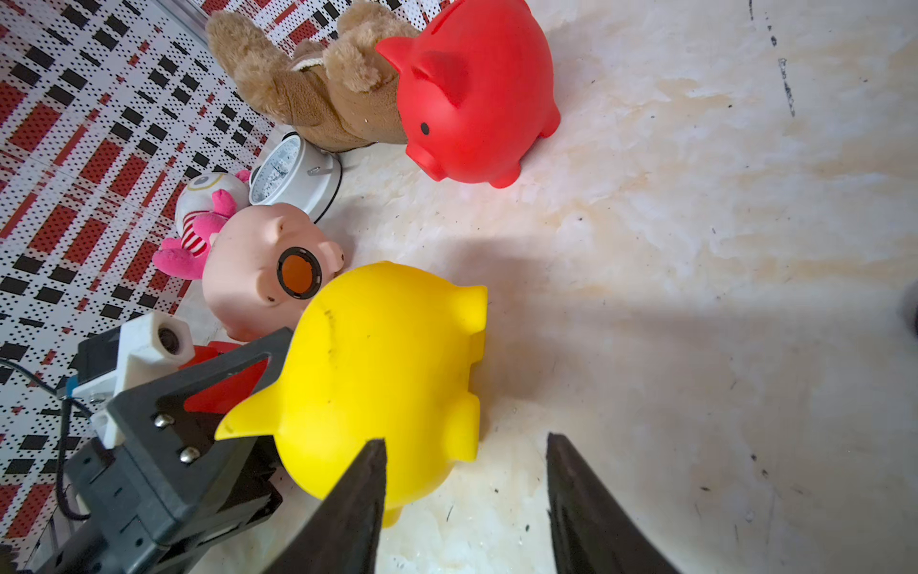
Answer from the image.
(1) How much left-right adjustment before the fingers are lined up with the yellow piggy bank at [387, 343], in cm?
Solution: left 3.1 centimeters
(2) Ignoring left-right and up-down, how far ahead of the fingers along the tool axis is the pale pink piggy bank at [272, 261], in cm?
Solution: ~18.4 centimeters
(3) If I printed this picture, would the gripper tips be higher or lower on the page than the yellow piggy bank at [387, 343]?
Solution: lower
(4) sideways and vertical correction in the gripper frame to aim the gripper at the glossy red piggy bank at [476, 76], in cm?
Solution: right 0.7 centimeters, up 10.5 centimeters
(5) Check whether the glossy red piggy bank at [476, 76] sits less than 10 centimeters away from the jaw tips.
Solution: no
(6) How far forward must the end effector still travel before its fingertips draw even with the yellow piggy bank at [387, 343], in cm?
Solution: ~4.3 centimeters
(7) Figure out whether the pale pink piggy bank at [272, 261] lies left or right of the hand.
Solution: left
